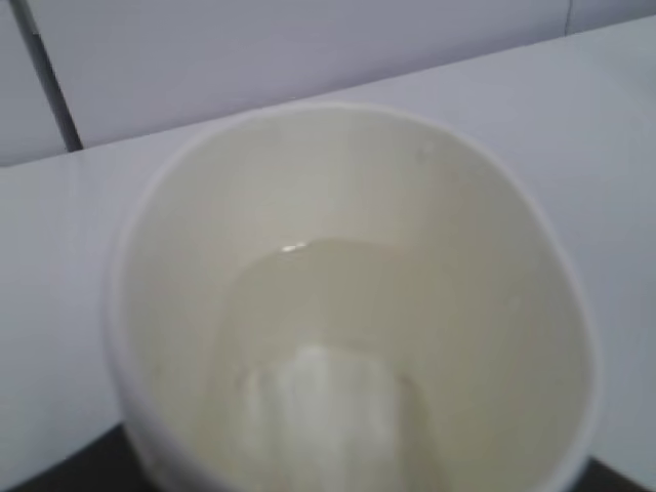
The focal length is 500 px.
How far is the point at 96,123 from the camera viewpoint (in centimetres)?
30.6

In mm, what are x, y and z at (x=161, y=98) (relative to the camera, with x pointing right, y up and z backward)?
(-104, 82, -311)

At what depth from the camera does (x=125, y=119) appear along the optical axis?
311 millimetres

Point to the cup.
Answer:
(349,309)

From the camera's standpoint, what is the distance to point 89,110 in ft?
0.982

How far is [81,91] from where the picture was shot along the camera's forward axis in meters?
0.293

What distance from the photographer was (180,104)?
31.8 centimetres

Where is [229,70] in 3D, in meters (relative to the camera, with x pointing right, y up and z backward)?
(-0.065, 0.103, -0.321)

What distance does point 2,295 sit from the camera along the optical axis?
0.730 feet

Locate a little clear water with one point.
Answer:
(328, 339)

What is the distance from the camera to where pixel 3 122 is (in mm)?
286

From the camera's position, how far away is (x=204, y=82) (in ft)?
1.040
